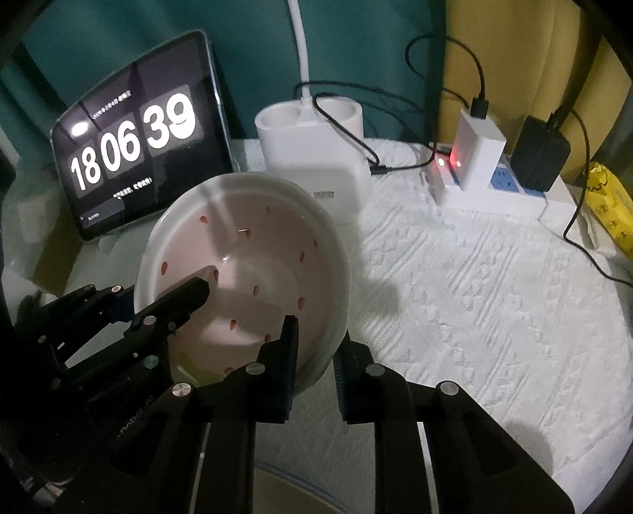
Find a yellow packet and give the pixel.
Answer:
(609,206)

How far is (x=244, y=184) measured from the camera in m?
0.129

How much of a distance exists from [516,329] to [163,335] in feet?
0.751

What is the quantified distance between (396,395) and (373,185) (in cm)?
19.3

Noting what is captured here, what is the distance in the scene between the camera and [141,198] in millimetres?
208

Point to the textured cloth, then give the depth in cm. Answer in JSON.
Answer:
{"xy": [475, 297], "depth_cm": 15.3}

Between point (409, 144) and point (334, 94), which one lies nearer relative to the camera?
point (334, 94)

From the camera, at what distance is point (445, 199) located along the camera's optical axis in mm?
186

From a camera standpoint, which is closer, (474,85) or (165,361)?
(165,361)

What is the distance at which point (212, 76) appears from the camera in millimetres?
161

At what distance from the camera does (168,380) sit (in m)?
0.075

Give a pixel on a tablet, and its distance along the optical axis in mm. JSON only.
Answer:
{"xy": [139, 138], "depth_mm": 177}

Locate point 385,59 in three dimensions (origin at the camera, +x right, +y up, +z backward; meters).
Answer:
(0.071, 0.198, -0.175)

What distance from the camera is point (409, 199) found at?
0.672ft

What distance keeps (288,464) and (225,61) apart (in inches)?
13.04

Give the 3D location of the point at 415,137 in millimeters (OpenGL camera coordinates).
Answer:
(114, 136, -234)

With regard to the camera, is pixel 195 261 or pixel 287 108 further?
pixel 287 108

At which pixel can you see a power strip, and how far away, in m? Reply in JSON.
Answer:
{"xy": [503, 190], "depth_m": 0.166}

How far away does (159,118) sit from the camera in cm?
17.1

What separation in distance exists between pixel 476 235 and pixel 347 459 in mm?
199

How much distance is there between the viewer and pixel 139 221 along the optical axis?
0.235 m
